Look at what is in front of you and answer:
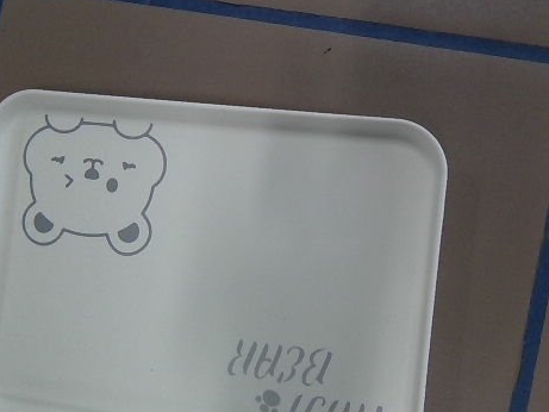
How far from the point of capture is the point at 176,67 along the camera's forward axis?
37.9 cm

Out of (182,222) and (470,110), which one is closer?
(470,110)

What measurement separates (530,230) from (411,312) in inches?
3.52

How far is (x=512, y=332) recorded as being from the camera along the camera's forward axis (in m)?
0.330

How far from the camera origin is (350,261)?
1.147 feet

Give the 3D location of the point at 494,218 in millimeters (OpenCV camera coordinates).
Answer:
(137, 8, 336)

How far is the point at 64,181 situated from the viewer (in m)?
0.388

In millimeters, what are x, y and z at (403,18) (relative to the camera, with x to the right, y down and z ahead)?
(83, -121, 354)

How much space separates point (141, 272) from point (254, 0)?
19.7 centimetres

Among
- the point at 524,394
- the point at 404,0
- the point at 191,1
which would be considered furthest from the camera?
the point at 191,1

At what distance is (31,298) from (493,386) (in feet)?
1.018

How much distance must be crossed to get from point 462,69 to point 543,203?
9.8cm

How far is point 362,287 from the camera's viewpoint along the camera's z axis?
1.139 ft

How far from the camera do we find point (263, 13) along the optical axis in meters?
0.370

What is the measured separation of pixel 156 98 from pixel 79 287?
13.9 centimetres

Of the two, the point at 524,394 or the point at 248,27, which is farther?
the point at 248,27

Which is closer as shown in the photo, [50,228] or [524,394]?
[524,394]

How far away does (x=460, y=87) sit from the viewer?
345 mm

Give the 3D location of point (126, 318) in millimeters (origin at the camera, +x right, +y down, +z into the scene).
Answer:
(-99, 76, 374)

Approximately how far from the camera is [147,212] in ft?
1.234

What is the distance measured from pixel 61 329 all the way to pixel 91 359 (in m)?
0.029

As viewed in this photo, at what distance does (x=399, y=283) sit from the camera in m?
0.343

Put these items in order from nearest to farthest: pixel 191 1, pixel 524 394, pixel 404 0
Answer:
1. pixel 524 394
2. pixel 404 0
3. pixel 191 1
